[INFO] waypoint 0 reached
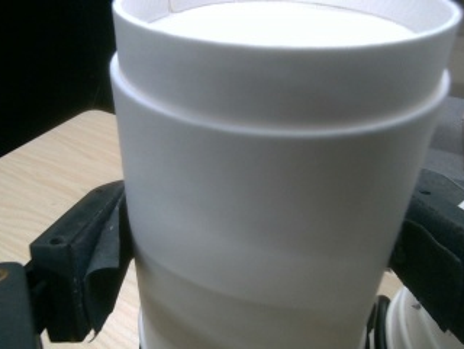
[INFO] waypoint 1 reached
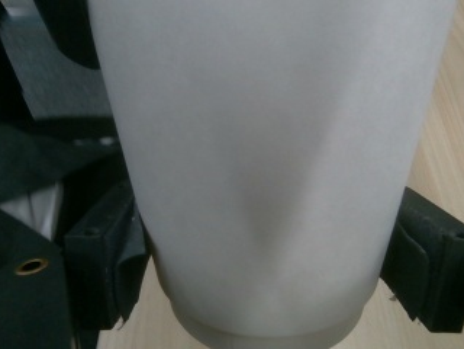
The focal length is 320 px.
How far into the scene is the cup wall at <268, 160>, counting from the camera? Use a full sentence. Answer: As far as I can tell, the cup wall at <268, 160> is 5.2 cm from the camera.
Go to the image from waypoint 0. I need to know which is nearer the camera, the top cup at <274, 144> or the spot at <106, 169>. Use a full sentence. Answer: Of the top cup at <274, 144> and the spot at <106, 169>, nearest the camera position is the top cup at <274, 144>.
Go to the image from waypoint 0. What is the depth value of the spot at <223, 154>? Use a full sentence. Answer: The camera depth at the spot at <223, 154> is 4.8 cm.
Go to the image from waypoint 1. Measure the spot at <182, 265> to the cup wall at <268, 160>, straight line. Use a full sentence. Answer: The actual distance between the spot at <182, 265> and the cup wall at <268, 160> is close to 3.2 cm.
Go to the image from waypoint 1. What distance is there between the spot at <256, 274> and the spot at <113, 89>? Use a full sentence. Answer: The distance from the spot at <256, 274> to the spot at <113, 89> is 4.5 cm.
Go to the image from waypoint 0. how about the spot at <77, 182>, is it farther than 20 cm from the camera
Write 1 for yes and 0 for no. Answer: 1
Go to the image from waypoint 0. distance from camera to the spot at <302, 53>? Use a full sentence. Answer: In camera coordinates, the spot at <302, 53> has a depth of 4.0 cm.
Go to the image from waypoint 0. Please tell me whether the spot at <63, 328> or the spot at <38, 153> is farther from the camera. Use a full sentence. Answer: As for the spot at <63, 328> and the spot at <38, 153>, the farther away is the spot at <38, 153>.
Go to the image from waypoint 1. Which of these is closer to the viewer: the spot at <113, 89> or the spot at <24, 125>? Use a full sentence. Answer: Out of the spot at <113, 89> and the spot at <24, 125>, closest to the camera is the spot at <113, 89>.
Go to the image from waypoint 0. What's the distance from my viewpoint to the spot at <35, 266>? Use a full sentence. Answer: In camera coordinates, the spot at <35, 266> has a depth of 6.2 cm.
